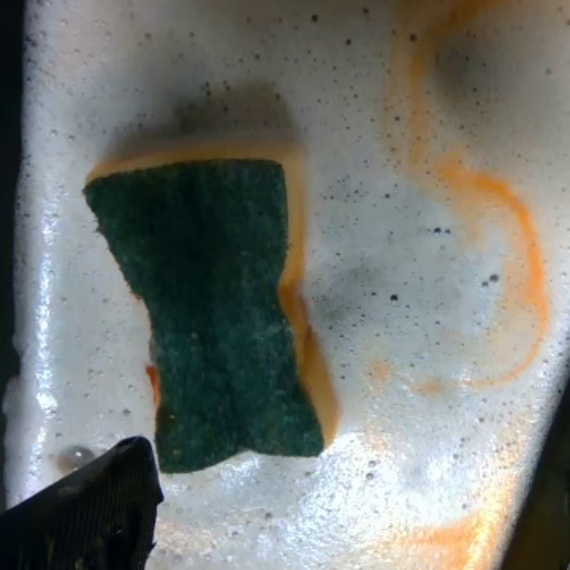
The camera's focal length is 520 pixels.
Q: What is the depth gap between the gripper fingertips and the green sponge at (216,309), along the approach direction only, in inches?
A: 1.9 inches more.
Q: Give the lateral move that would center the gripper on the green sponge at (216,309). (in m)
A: About 0.038 metres left.
